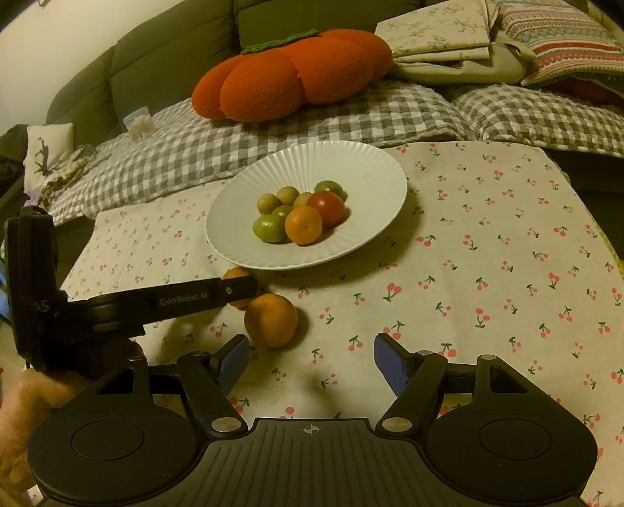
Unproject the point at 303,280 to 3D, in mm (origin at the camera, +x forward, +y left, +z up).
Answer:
(262, 9, -10)

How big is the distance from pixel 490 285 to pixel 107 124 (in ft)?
4.376

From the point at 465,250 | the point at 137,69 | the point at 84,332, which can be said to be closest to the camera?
the point at 84,332

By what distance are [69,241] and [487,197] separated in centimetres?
92.8

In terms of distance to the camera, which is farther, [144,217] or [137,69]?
[137,69]

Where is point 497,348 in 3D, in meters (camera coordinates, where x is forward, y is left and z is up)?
(0.178, -0.135, -0.058)

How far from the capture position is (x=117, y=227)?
44.8 cm

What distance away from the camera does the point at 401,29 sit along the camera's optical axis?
468 millimetres

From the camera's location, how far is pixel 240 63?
0.370 metres

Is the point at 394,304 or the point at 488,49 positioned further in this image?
the point at 488,49

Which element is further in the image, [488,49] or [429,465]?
[488,49]

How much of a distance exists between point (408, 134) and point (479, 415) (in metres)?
0.379

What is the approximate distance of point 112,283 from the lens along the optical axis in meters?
0.343

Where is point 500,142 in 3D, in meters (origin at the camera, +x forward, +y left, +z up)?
(0.308, -0.254, 0.172)

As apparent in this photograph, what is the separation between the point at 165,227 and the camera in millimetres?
394

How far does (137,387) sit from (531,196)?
370mm

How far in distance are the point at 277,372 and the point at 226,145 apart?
360 millimetres

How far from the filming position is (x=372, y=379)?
19.0 centimetres

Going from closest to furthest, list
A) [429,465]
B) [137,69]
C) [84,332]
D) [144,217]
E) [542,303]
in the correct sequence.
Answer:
[429,465], [84,332], [542,303], [144,217], [137,69]

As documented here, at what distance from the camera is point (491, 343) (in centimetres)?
18.1

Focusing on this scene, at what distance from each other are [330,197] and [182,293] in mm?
173

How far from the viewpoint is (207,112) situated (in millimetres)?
409

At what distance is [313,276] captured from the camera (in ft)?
0.859
